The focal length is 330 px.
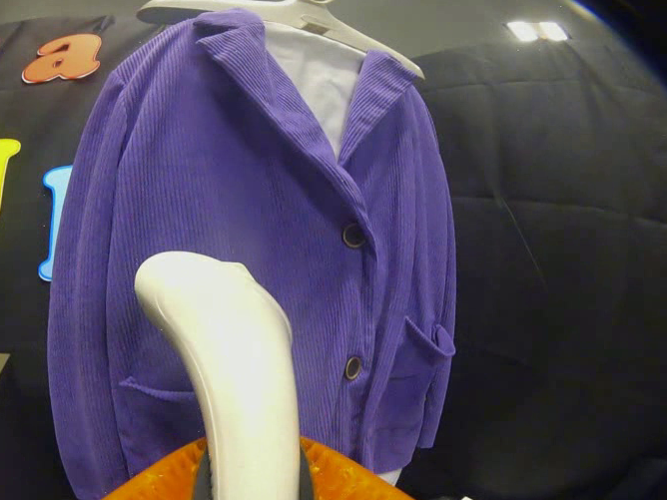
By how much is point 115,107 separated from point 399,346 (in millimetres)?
333

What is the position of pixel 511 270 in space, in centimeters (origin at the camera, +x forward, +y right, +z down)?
(67.0, 41.2, 3.5)

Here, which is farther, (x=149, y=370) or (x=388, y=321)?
(x=388, y=321)

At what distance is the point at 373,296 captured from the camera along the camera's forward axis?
0.920 ft

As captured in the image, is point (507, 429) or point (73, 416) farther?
point (507, 429)

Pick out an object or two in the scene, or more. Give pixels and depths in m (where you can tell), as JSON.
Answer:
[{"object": "white inner garment", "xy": [320, 75], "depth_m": 0.293}, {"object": "purple corduroy jacket", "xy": [245, 226], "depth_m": 0.233}, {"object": "white hanger", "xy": [295, 12]}, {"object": "garment steamer", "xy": [241, 395], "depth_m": 0.102}]

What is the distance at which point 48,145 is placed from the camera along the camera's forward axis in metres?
0.519

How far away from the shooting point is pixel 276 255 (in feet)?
0.808

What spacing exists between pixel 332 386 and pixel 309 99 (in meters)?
0.295

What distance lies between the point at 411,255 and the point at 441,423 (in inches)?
26.56

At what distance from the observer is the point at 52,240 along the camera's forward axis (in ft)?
1.747

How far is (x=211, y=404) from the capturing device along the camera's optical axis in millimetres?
100

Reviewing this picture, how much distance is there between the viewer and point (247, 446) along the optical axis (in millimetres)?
91

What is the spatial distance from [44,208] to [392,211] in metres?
0.724

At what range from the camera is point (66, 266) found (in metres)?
0.174

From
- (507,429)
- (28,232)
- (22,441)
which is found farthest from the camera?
(507,429)

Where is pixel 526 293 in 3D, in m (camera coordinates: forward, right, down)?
(0.637, 0.440, 0.087)

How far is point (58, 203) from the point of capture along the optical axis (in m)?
0.544
